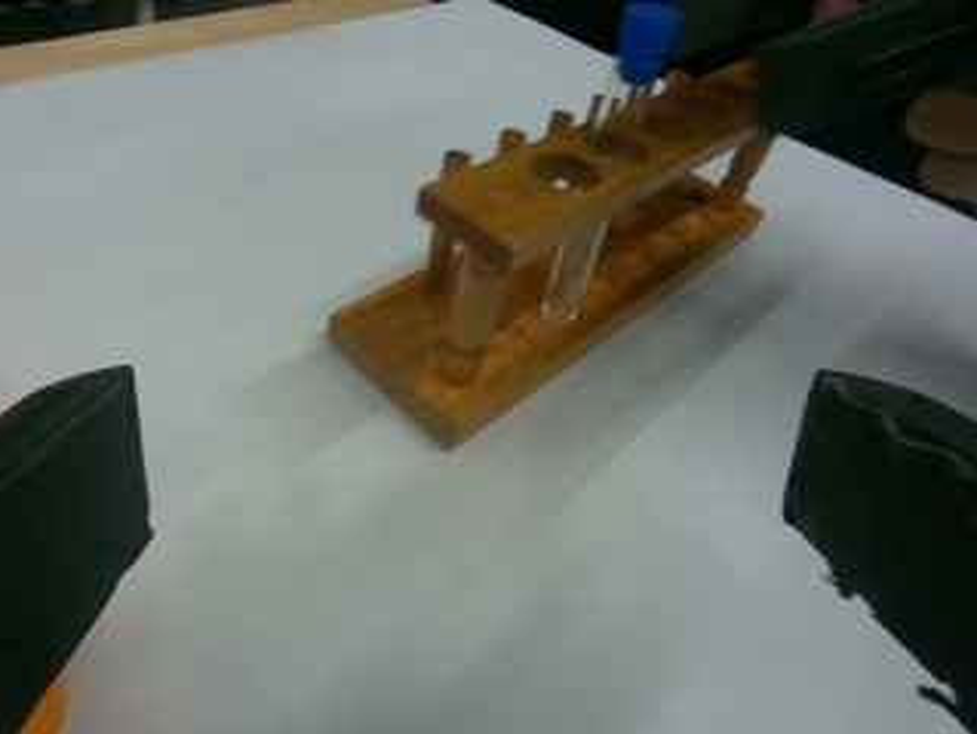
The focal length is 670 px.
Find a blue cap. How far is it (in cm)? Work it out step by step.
Pixel: (649, 53)
Endpoints: (618, 36), (672, 50)
Apparent span = √((672 − 618)² + (50 − 36)²) = 56 px
Physical span ≈ 1.6 cm
Depth = focal length × physical span / apparent span = 670 × 1.6 / 56 = 19.1 cm
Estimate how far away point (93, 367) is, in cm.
23.5
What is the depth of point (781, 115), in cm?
16.9
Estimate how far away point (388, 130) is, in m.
0.388
